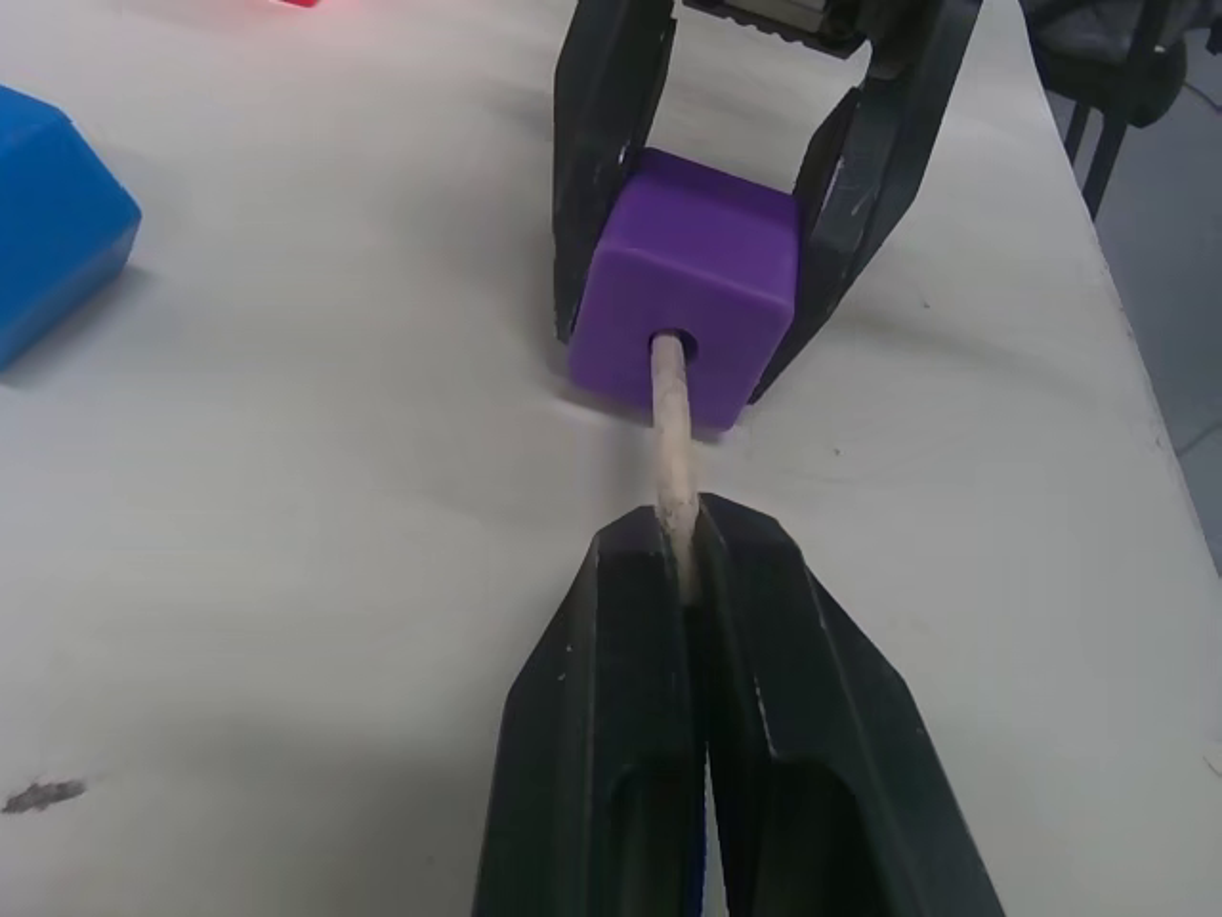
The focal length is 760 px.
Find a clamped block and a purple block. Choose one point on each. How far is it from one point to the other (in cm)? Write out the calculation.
Clamped block: at (863, 167), depth: about 11.5 cm
Purple block: at (697, 247), depth: about 11.2 cm
Difference in the image plane: about 2.9 cm
Depth difference = 11.5 - 11.2 = 0.3 cm
Distance = sqrt(difference in the image plane^2 + depth difference^2) = sqrt(2.9^2 + 0.3^2) = 2.9 cm
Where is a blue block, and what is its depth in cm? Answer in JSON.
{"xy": [69, 220], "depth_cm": 10.5}
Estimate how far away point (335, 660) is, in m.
0.099
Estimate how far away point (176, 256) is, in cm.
13.7
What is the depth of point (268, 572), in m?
0.105
